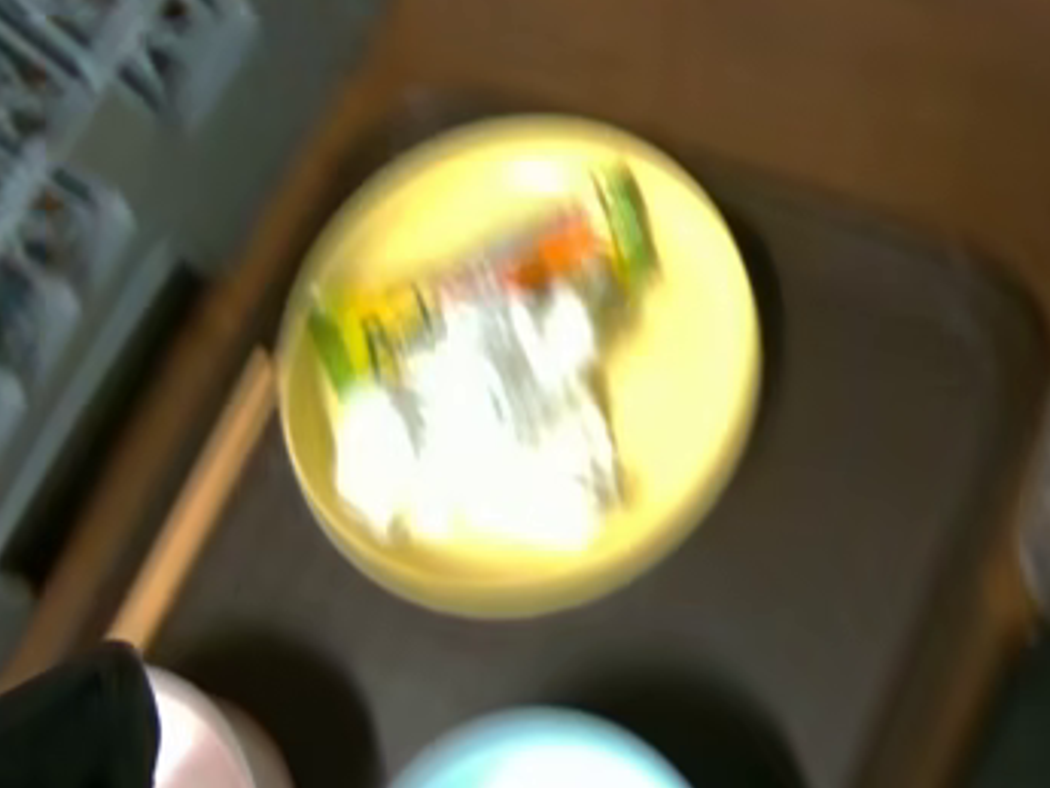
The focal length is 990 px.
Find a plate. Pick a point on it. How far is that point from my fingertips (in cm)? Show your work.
Where the fingertips would meet: at (618, 725), depth ~ 9.5 cm
Plate: at (491, 174), depth ~ 39.9 cm
Ahead = object depth - fingertip depth = 39.9 - 9.5 = 30.4 cm
Right of the fingertips ~ -5.2 cm
Down from the fingertips ~ -11.1 cm
Distance = sqrt(ahead**2 + right**2 + down**2) = sqrt(30.4**2 + (-5.2)**2 + (-11.1)**2) = 32.8 cm
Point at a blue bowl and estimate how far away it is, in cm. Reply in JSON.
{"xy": [540, 768], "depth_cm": 32.4}
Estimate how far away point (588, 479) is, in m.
0.363
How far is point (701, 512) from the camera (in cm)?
35.4
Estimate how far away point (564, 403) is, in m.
0.374
